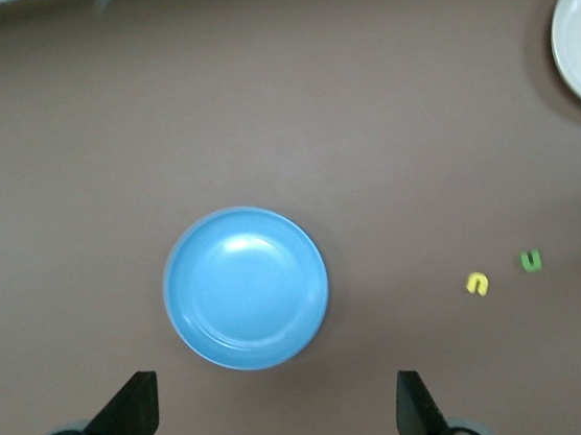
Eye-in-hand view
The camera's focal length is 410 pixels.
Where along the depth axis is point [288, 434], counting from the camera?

50.9 centimeters.

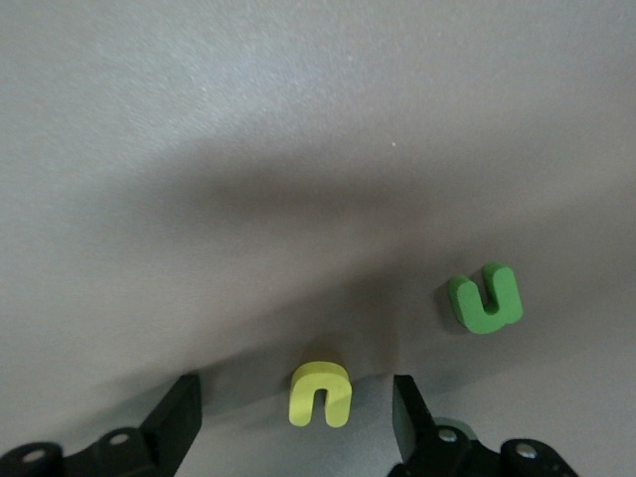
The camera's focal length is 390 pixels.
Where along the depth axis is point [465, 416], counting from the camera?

16.4 centimeters.

